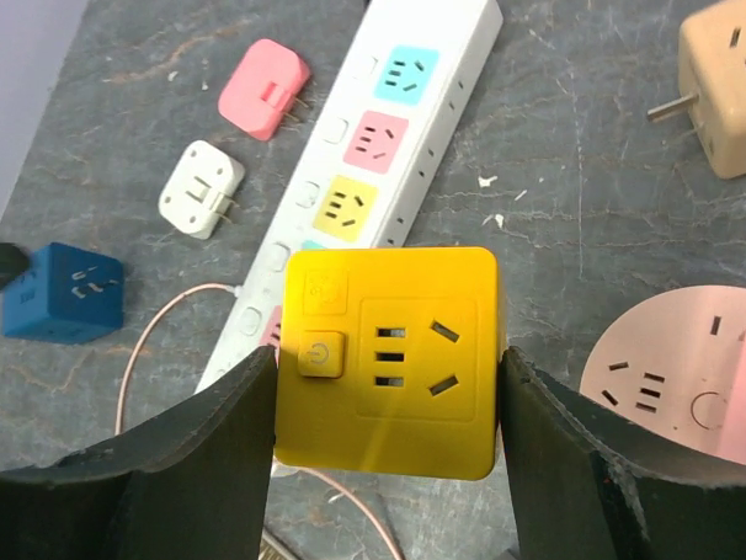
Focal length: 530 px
> If the robot exchanged the positions of the plug at 204,179 and the yellow cube at 393,339, would the plug at 204,179 appear on the right or left of the yellow cube at 393,339?
right
> If you stuck a marker halfway between the plug at 204,179 and the yellow cube at 393,339, which side of the marker would the plug at 204,179 be on, left or right?
left
